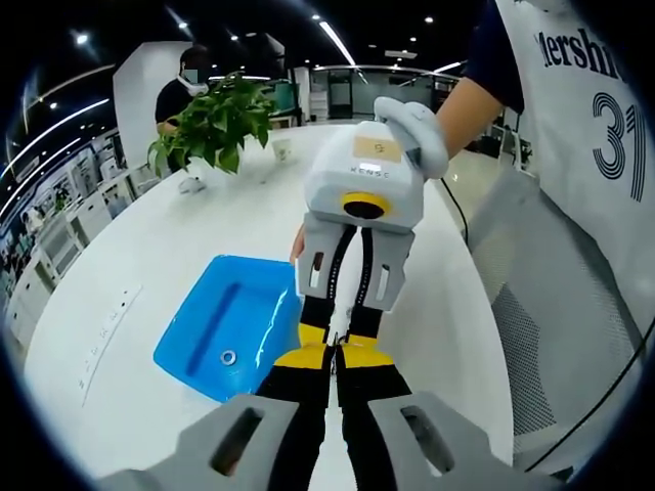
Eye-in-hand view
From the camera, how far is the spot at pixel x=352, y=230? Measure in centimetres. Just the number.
17.5
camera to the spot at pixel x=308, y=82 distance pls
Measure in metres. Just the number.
4.915
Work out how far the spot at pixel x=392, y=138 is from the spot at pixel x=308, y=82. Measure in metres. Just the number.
6.770
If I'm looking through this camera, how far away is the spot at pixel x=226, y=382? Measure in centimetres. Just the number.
17.8
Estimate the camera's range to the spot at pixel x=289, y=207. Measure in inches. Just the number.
18.3
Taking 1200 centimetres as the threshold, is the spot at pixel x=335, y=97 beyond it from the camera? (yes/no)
no
